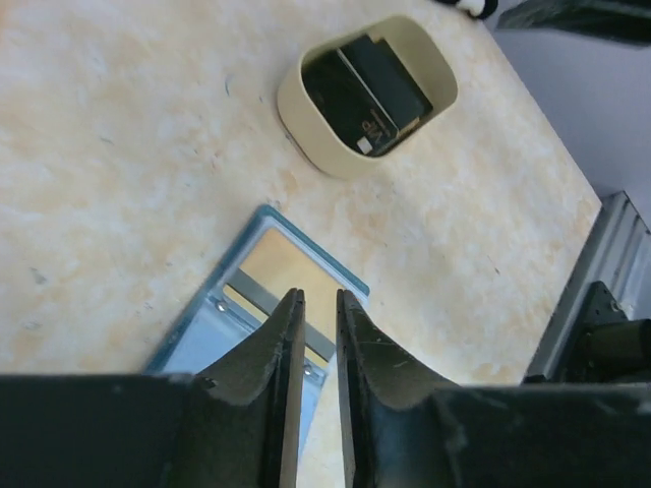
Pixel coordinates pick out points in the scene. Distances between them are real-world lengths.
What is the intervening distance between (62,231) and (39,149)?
0.162 feet

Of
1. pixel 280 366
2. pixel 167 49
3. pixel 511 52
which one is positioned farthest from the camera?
pixel 511 52

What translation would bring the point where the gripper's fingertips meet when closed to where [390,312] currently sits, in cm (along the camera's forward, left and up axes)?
(20.0, -5.3, -3.5)

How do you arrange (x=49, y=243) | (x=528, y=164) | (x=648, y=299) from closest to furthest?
(x=49, y=243) < (x=528, y=164) < (x=648, y=299)

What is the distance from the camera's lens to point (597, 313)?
1.658ft

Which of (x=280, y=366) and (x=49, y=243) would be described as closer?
(x=280, y=366)

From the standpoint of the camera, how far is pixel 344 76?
347mm

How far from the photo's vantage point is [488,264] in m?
0.437

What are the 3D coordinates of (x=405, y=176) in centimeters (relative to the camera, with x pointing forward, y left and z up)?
(40.7, -7.3, 6.2)

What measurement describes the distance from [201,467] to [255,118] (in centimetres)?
31.5

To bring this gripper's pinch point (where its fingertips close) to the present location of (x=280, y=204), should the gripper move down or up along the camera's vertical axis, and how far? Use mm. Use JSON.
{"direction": "up", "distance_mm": 48}

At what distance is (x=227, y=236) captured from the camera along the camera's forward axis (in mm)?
290

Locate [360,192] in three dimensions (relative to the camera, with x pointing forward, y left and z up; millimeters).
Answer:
(369, -29, 43)

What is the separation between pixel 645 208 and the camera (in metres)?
0.664

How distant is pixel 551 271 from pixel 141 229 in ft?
1.435

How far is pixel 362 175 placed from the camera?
0.377m

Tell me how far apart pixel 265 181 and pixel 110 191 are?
0.106 metres

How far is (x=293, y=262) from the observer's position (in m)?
0.289

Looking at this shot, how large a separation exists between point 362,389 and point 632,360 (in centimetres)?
45.9

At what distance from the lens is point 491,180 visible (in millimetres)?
485

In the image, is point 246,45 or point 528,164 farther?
point 528,164

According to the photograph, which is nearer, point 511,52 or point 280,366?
point 280,366

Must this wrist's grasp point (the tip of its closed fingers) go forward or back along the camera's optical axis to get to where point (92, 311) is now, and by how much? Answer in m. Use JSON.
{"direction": "forward", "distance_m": 0.085}

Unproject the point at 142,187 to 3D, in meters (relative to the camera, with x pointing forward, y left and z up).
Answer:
(0.269, 0.113, 0.035)

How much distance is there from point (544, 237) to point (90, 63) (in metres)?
0.481

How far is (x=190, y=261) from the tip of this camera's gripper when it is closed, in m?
0.148

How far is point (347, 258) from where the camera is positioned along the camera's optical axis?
13.42 inches
